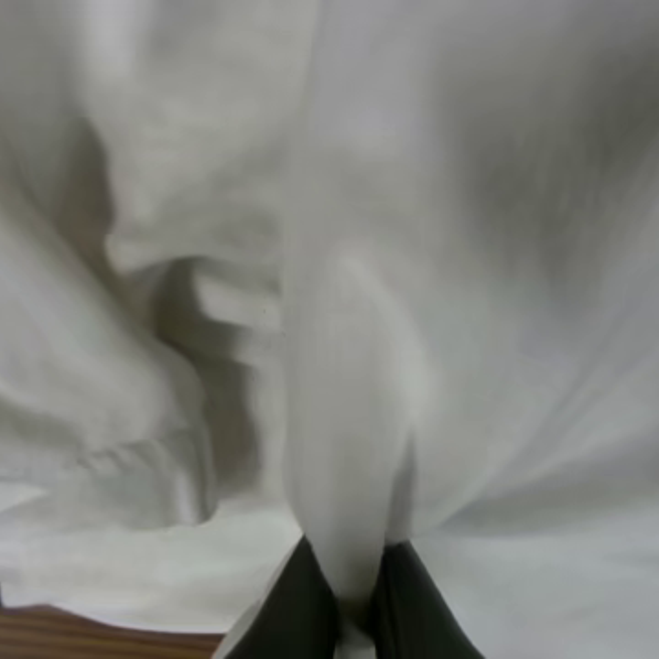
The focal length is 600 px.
Looking down the gripper's axis, the fingertips are behind the white fabric at (575, 229) by 5 cm.
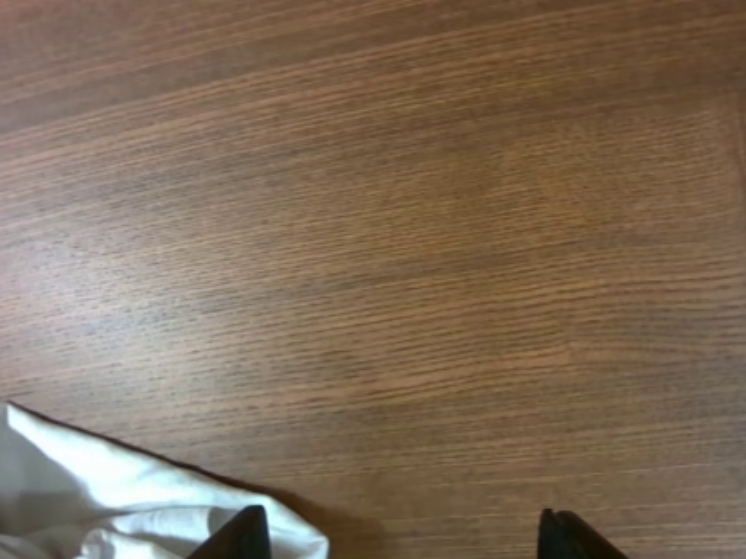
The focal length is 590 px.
Looking down the gripper's axis, the fingertips are behind the white cloth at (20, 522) by 13 cm.
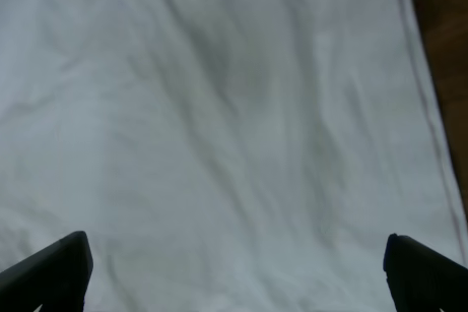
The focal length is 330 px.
Looking down the gripper's axis, the fingertips are behind the white fabric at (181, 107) by 13 cm.
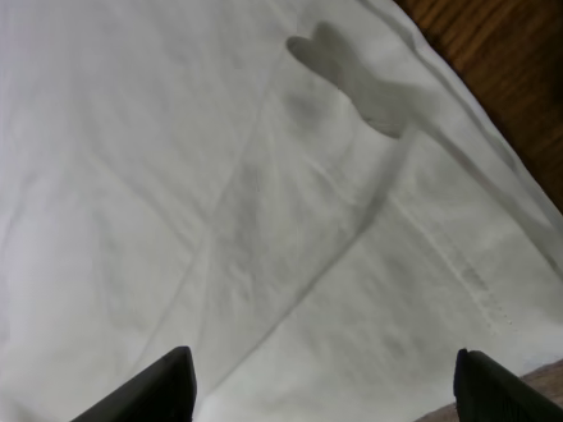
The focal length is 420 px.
Looking down the gripper's axis, the fingertips are behind the white fabric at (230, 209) by 9 cm.
